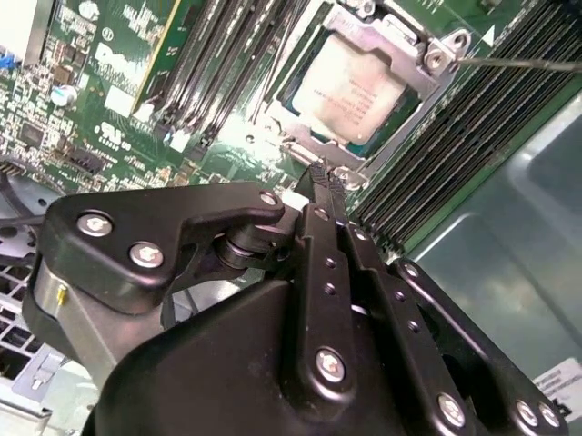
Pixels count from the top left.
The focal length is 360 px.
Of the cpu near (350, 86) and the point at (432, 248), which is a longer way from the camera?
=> point at (432, 248)
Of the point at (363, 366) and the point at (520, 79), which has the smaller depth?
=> point at (363, 366)
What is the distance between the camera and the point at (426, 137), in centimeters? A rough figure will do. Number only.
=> 18
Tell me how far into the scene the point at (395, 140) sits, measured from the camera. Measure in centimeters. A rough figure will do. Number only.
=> 19
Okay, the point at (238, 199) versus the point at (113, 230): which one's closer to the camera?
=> point at (113, 230)
